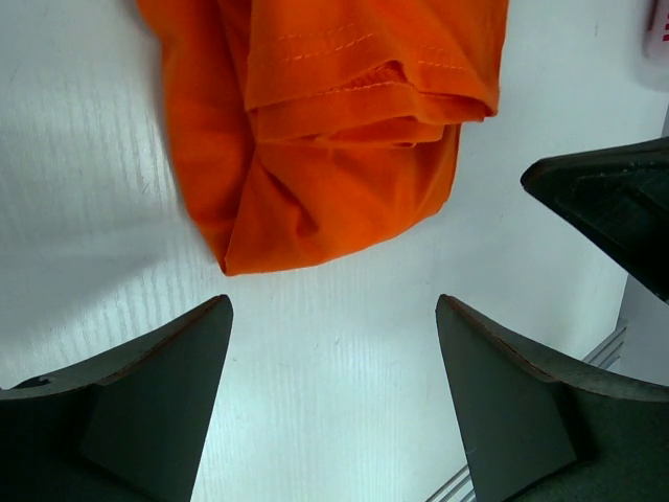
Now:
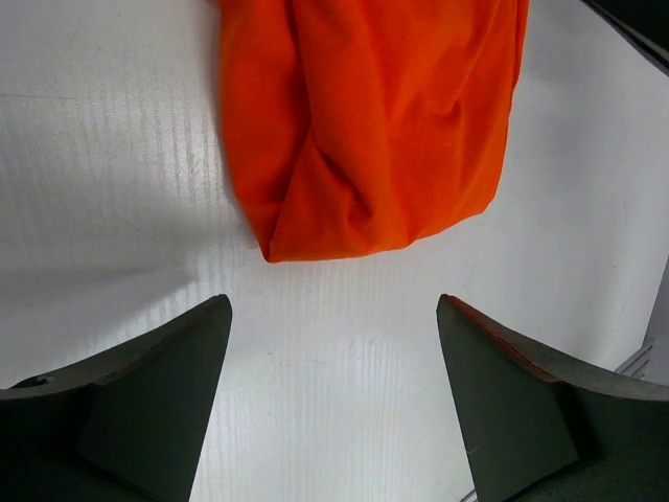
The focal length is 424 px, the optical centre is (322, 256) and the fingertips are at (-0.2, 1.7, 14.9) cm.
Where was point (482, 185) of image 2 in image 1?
[437, 188]
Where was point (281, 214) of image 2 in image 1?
[233, 231]
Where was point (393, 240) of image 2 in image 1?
[347, 247]
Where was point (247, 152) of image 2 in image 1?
[196, 175]
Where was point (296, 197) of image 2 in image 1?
[246, 214]
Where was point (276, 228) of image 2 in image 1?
[229, 244]
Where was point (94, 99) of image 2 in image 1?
[40, 131]
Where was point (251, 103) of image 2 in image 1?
[197, 132]
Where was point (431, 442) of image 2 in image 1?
[404, 436]
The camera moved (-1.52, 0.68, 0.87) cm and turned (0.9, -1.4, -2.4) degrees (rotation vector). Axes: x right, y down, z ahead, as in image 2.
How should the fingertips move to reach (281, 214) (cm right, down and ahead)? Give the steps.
Match in image 1: (233, 231)
Lens distortion: small
With the camera's turn undone = (233, 231) rotated by (-0.9, 1.4, 2.4) degrees = (245, 234)
Disparity in x = 245 - 281 = -36 px
Pixels from centre = 245 - 322 = -77 px
Depth = (focal length * move right - pixels from centre * move ahead) / disparity = (424 * (-1.52) - (-77) * 0.87) / (-36) = (-644.48 - (-66.99)) / (-36) = -577.49 / (-36) = 16.0 cm
Right of the camera = (x - centre x) * depth / focal length = (281 - 322) * 16.0 / 424 = -1.5 cm
Down from the camera = (y - centre y) * depth / focal length = (214 - 256) * 16.0 / 424 = -1.6 cm
From the fingertips = (right, down, depth) - fingertips = (-1.5, -1.6, 16.0) - (-0.2, 1.7, 14.9) = (-1.3, -3.3, 1.1) cm
Is that point where the fingertips would close? no
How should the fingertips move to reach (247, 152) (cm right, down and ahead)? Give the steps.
Match in image 1: (196, 175)
Lens distortion: small
With the camera's turn undone = (196, 175) rotated by (-0.9, 1.4, 2.4) degrees = (211, 177)
Disparity in x = 211 - 247 = -36 px
Pixels from centre = 211 - 322 = -111 px
Depth = (focal length * move right - pixels from centre * move ahead) / disparity = (424 * (-1.52) - (-111) * 0.87) / (-36) = (-644.48 - (-96.57)) / (-36) = -547.91 / (-36) = 15.2 cm
Right of the camera = (x - centre x) * depth / focal length = (247 - 322) * 15.2 / 424 = -2.7 cm
Down from the camera = (y - centre y) * depth / focal length = (152 - 256) * 15.2 / 424 = -3.7 cm
From the fingertips = (right, down, depth) - fingertips = (-2.7, -3.7, 15.2) - (-0.2, 1.7, 14.9) = (-2.5, -5.4, 0.3) cm
Is that point where the fingertips would close? no
